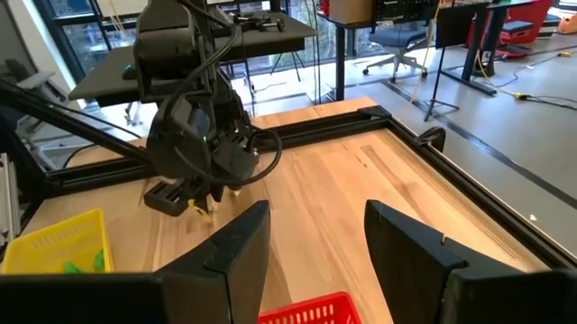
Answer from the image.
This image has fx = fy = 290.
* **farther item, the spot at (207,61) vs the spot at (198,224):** the spot at (198,224)
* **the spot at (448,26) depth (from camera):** 10ft
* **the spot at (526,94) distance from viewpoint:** 9ft
